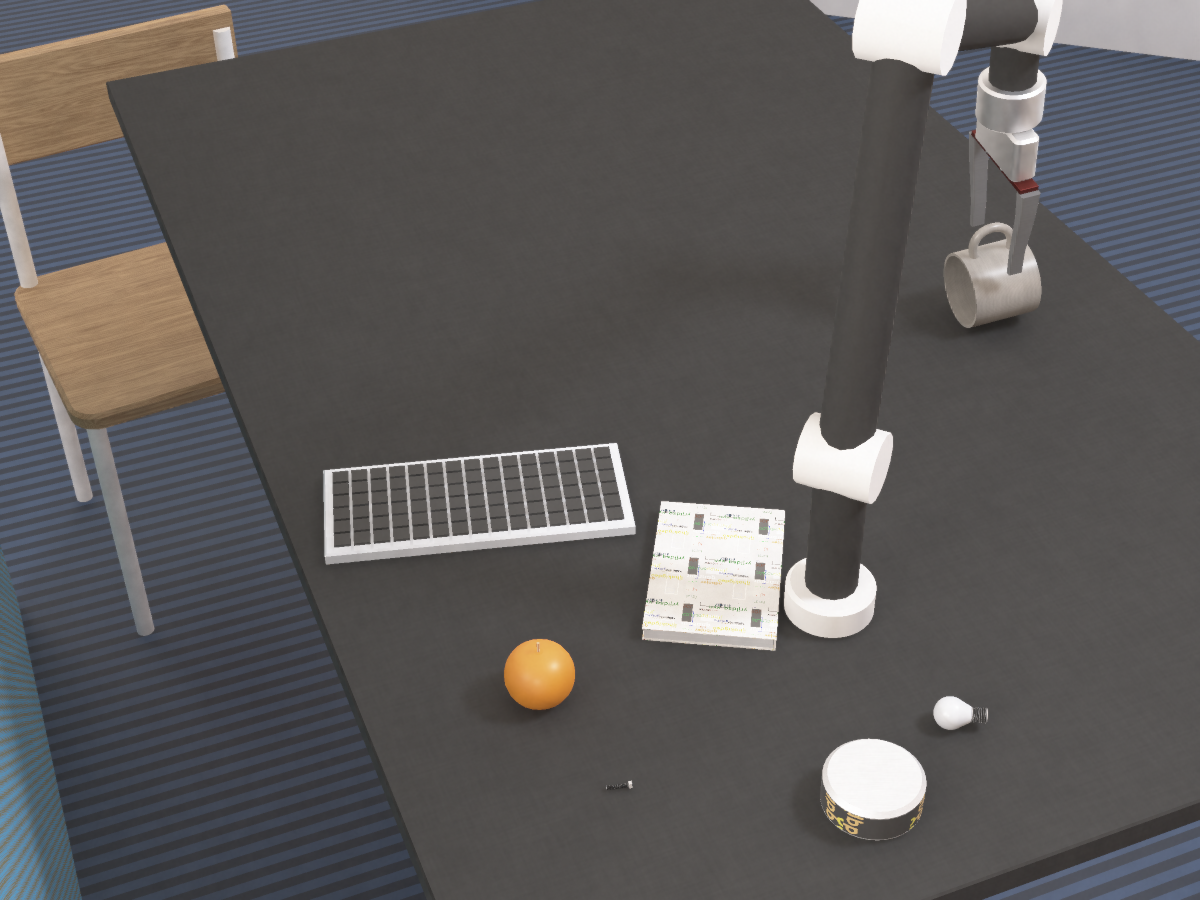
true distance the book at <715, 576> to the bulb at <957, 713> (cm): 27
camera-to-spot at pixel <550, 845> distance (cm): 145
the mug at <989, 280> to the can at <872, 789> straight line (cm): 71
depth reading for the bulb at <957, 713> (cm): 152
